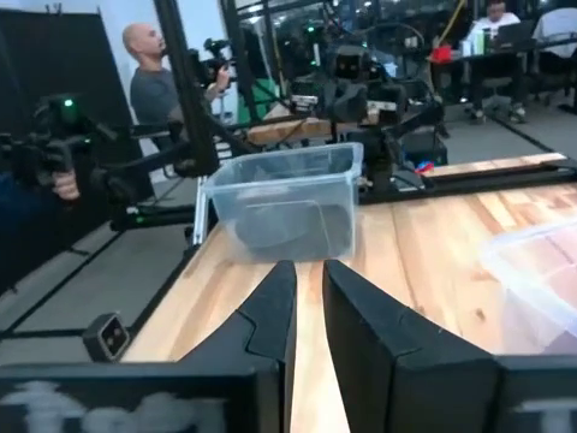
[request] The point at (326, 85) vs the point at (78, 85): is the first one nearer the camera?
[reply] Yes
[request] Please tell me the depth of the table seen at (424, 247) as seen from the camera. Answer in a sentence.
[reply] The table seen at (424, 247) appears at a camera distance of 0.62 m.
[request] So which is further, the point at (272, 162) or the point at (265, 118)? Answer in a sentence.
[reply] From the camera's viewpoint, the farther of the point at (272, 162) and the point at (265, 118) is the point at (265, 118).
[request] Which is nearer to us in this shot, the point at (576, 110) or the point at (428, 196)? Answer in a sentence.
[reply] Of the point at (576, 110) and the point at (428, 196), the one in front from the camera's view is the point at (428, 196).
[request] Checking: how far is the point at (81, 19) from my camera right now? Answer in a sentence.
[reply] The depth of the point at (81, 19) is 2.86 m.
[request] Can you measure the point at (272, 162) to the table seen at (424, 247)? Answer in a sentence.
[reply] The distance of the point at (272, 162) from the table seen at (424, 247) is about 0.30 m.
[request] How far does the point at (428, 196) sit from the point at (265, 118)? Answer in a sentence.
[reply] Measured in 3D, the distance from the point at (265, 118) to the point at (428, 196) is 1.37 m.
